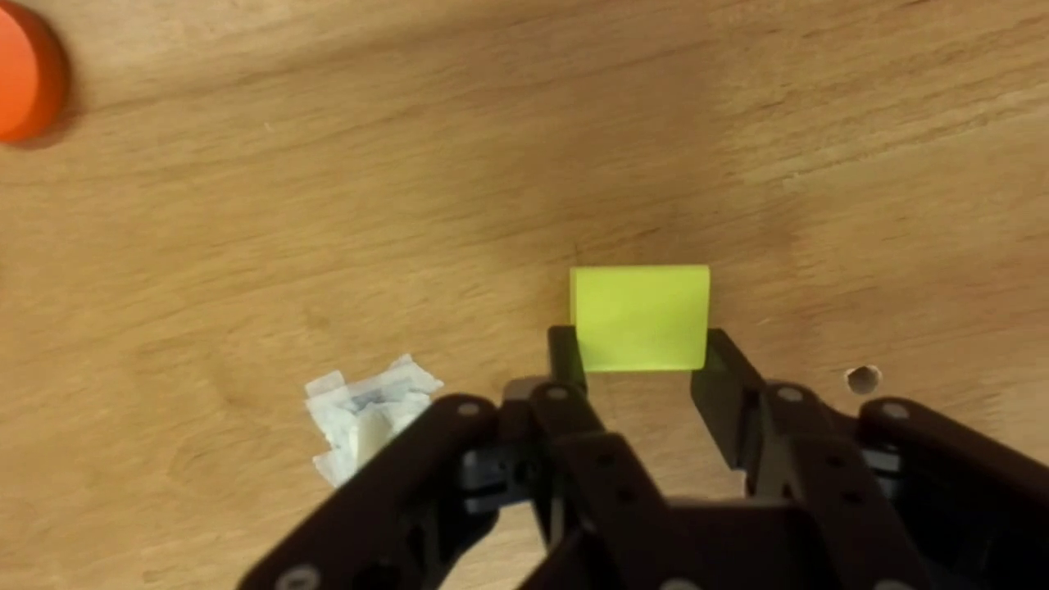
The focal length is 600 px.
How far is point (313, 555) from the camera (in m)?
0.08
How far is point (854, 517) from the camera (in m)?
0.08
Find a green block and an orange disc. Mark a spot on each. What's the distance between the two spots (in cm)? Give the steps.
Green block: pixel (639, 304), depth ~ 15.9 cm
Orange disc: pixel (34, 70), depth ~ 15.6 cm
Gap across the image ~ 16.8 cm
Depth gap = 15.9 - 15.6 = 0.3 cm
Straight-line distance = sqrt(gap across the image**2 + depth gap**2) = sqrt(16.8**2 + 0.3**2) = 16.8 cm
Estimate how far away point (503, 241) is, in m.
0.18
